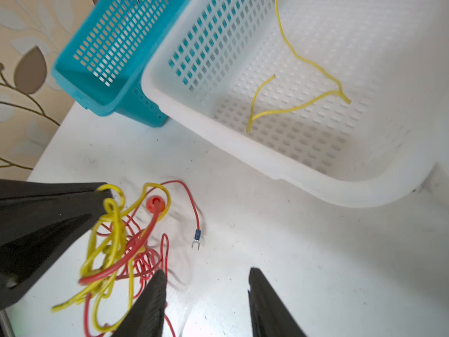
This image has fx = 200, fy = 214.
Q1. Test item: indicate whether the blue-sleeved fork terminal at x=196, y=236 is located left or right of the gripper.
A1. left

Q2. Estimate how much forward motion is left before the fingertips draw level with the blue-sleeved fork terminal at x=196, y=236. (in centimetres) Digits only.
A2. 12.3

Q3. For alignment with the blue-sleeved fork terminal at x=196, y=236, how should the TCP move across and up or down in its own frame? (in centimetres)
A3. left: 1.1, then down: 9.6

